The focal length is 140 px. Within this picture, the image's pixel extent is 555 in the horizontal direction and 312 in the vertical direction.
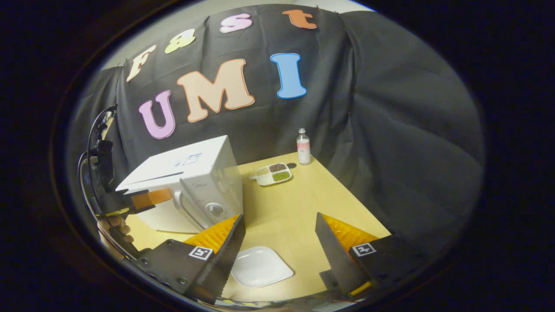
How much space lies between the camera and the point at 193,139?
2.129 ft

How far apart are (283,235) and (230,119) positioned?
2.025 feet

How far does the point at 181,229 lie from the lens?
1.071ft

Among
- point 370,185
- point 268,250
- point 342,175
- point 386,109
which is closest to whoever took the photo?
point 268,250

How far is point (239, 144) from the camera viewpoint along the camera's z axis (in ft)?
2.353

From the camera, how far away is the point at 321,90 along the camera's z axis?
635mm

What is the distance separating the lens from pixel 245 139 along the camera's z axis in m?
0.708

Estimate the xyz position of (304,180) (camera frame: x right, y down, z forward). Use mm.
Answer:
(109, 95, 553)

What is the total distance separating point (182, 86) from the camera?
1.619ft

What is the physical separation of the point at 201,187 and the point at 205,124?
1.642 ft

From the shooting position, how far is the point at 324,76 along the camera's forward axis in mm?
593

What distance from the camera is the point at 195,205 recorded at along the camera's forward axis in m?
0.282

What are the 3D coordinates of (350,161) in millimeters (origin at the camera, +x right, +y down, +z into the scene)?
(493, 10, 836)

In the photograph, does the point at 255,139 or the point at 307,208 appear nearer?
the point at 307,208

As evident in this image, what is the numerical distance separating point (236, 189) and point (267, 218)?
0.145m

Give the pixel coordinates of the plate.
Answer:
(259,266)

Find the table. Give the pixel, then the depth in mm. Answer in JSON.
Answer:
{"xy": [295, 199], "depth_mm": 463}

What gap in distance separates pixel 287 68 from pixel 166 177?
733 millimetres

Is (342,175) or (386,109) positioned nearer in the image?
(386,109)
